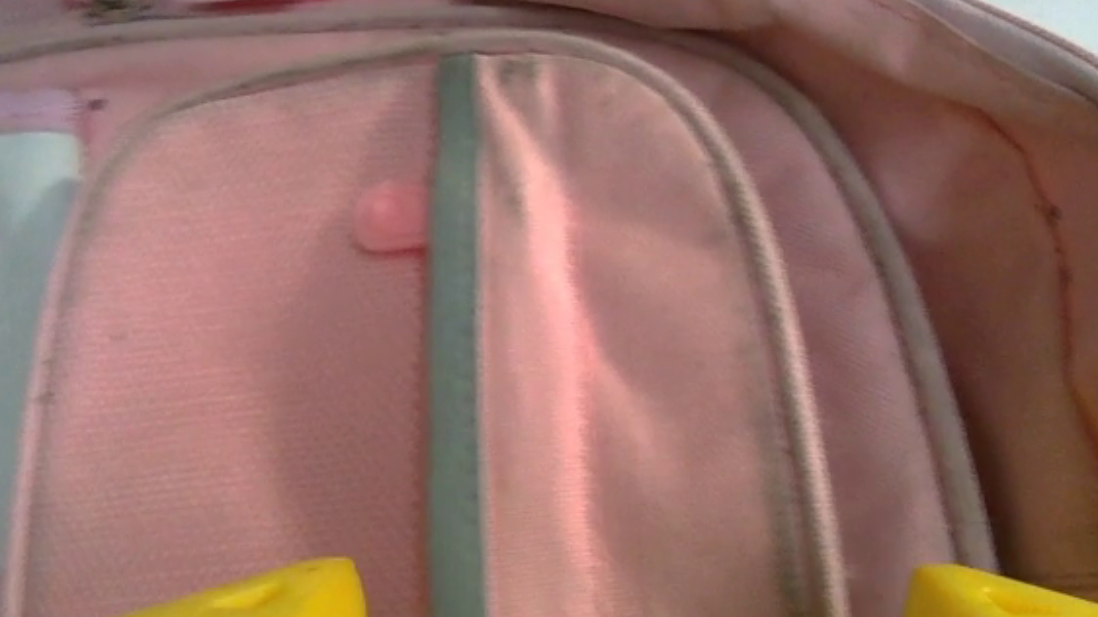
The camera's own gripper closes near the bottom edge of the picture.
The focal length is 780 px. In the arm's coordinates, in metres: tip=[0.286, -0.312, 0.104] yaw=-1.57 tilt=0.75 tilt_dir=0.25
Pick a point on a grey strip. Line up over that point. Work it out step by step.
Grey strip: pixel (452, 438)
Spot straight below the gripper: (667, 588)
Error right in the picture ≈ -0.035 m
Error up in the picture ≈ 0.023 m
Picture right, in the arm's axes = (cos(yaw), sin(yaw)) = (cos(-1.57), sin(-1.57)) = (0.001, -1.000)
Picture up, in the arm's axes = (-sin(yaw), cos(yaw)) = (1.000, 0.001)
Move = error right * picture right + error up * picture up = -0.035 * (0.001, -1.000) + 0.023 * (1.000, 0.001) = (0.023, 0.035) m
Goal = tip + move = (0.286, -0.312) + (0.023, 0.035) = (0.309, -0.277) m
Distance to move = sqrt(0.023^2 + 0.035^2) = 0.042 m
Lined up before moving (within 0.02 m)? 0.042 >= 0.02, so no
